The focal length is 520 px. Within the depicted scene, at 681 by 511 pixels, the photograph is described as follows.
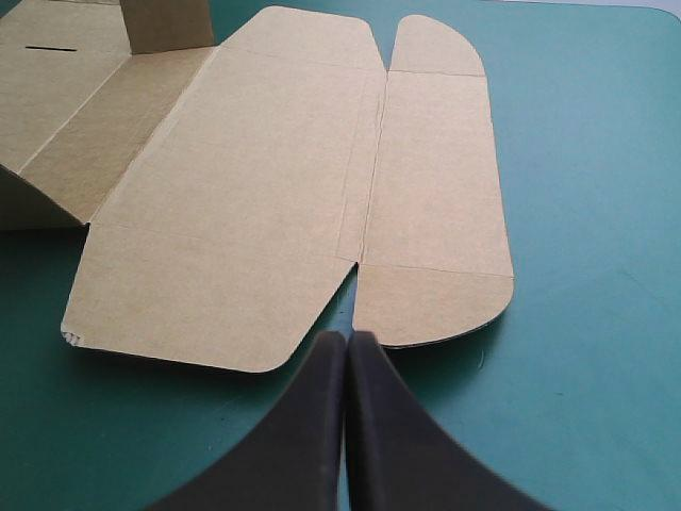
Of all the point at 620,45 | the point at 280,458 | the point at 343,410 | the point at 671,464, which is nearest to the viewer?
the point at 280,458

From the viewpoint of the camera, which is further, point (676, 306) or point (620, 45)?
point (620, 45)

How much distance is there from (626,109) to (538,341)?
21.0 centimetres

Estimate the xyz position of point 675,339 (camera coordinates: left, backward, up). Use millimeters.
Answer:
(-157, -248, -51)

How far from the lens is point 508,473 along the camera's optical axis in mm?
205

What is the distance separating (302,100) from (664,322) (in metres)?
0.26

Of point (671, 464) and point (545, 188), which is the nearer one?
point (671, 464)

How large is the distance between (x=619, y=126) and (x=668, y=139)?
3.2cm

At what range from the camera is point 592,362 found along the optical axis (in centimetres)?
24.1

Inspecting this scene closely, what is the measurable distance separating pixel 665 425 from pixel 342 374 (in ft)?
0.62

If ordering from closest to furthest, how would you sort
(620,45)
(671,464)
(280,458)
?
(280,458) → (671,464) → (620,45)

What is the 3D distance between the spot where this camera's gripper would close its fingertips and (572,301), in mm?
183

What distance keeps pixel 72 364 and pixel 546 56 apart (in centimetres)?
39.8

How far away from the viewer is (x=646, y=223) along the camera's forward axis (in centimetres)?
30.5

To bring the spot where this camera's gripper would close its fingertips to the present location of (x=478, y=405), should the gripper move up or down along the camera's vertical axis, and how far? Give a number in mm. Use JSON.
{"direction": "down", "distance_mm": 42}

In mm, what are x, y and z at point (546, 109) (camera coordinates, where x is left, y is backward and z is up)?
(-144, -367, 84)

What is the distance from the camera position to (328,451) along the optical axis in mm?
73

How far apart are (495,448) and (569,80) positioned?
0.975 feet

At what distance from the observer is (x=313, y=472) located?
6.7 cm

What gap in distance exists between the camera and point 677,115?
37.0 centimetres

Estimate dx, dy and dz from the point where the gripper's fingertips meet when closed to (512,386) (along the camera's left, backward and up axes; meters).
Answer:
(-0.074, -0.109, -0.036)

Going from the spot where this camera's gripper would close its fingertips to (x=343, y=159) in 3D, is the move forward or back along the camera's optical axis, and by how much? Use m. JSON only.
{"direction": "forward", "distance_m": 0.204}

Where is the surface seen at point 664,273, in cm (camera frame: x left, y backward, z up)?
(-17.0, -27.8, -2.2)

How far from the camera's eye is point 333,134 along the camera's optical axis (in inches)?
13.57

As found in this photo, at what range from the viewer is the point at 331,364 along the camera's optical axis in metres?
0.10

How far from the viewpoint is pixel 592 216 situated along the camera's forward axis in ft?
1.01

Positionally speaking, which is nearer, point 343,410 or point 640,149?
point 343,410
